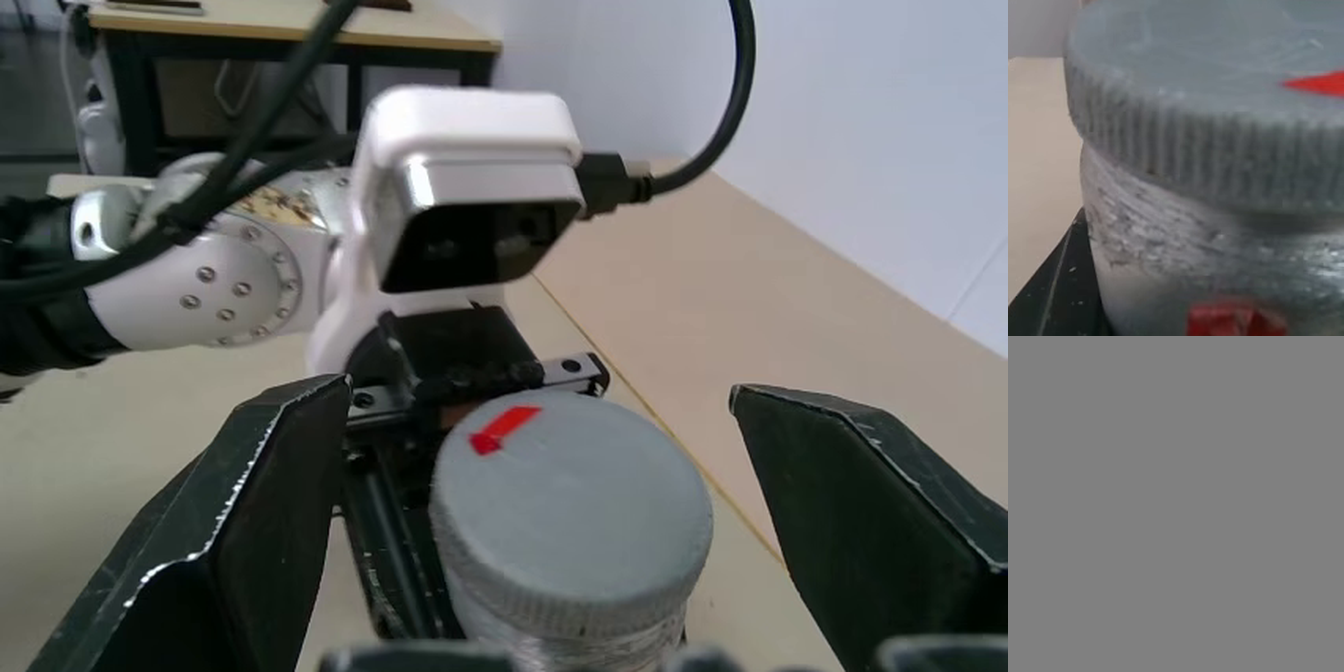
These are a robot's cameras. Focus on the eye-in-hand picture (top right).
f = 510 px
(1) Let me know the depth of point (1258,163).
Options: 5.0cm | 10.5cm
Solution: 5.0cm
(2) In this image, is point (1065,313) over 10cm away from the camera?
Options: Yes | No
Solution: No
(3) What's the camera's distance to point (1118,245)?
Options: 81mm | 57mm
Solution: 57mm
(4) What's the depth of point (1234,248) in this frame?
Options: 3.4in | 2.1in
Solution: 2.1in
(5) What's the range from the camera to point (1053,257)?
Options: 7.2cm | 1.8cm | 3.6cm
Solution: 7.2cm
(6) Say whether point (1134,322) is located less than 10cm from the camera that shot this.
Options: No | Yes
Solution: Yes
